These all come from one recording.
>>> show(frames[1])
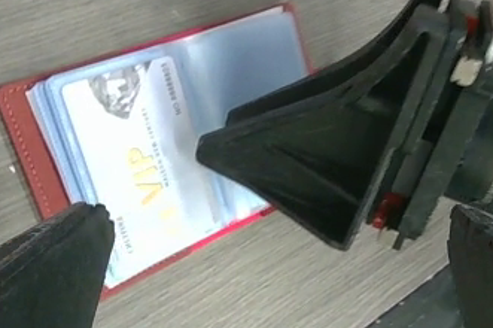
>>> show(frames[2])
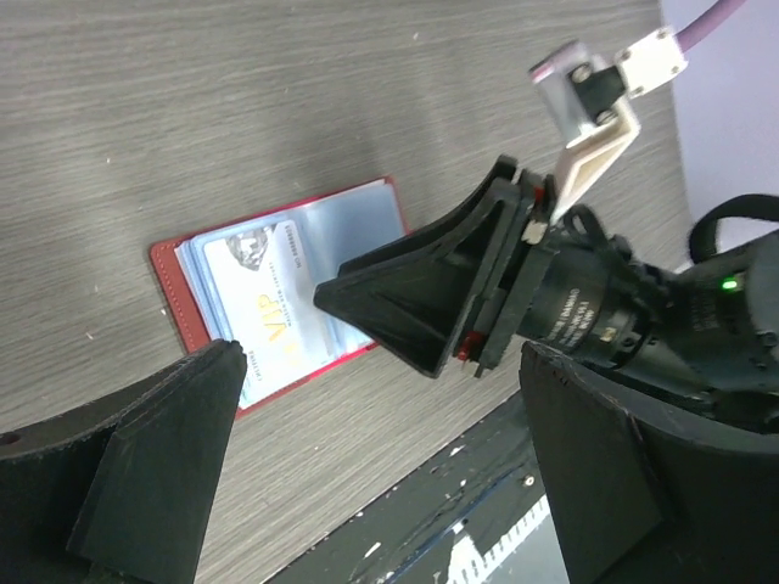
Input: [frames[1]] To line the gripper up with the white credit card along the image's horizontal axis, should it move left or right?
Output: Left.
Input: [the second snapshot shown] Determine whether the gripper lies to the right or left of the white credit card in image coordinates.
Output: Right.
